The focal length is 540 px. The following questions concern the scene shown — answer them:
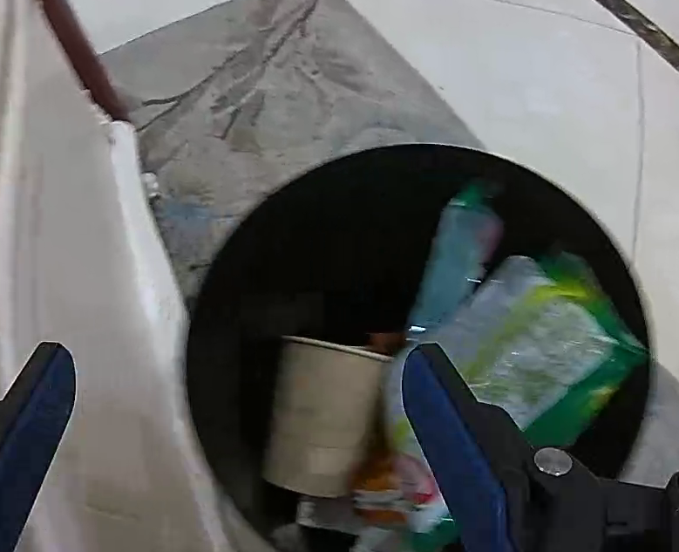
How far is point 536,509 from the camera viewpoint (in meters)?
0.07

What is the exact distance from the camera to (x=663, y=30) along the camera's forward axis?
941 mm

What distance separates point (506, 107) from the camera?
0.85 meters

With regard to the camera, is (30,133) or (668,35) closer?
(30,133)

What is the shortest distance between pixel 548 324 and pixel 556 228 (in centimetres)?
6.4

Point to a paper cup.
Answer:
[322,415]

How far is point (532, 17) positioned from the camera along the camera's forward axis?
97.9cm

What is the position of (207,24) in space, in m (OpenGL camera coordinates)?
(-0.276, 0.547, -1.059)

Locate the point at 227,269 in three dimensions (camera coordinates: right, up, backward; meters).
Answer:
(-0.051, 0.003, -0.244)

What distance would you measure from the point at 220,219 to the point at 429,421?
2.332ft

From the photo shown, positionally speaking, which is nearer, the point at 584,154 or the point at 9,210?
the point at 9,210

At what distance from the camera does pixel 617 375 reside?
7.51 inches

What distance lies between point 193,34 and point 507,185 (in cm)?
99.1

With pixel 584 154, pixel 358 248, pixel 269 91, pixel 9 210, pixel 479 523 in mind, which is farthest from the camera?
pixel 269 91

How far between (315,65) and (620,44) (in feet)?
2.09

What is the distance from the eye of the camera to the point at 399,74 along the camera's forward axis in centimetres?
91.1

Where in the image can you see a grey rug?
(270, 84)

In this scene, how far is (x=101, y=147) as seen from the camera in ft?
1.94

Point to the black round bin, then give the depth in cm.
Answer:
(240,258), 24.9 cm

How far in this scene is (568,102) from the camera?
849mm

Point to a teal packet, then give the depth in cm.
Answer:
(462,241), 28.7 cm

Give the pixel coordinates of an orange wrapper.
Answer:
[388,494]
